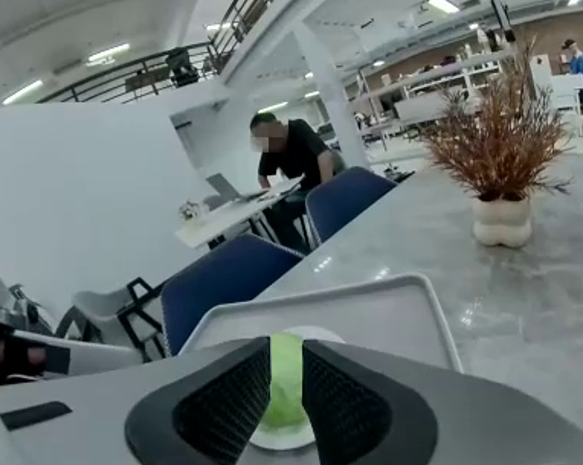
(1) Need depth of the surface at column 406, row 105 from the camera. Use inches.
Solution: 83.4 inches
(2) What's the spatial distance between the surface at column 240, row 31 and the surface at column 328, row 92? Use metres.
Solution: 2.335 metres
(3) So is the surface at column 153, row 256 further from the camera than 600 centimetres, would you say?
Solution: no
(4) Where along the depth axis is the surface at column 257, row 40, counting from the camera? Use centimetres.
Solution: 284.6 centimetres
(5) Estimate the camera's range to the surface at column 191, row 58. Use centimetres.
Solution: 380.6 centimetres
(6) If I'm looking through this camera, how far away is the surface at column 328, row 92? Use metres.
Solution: 2.621 metres
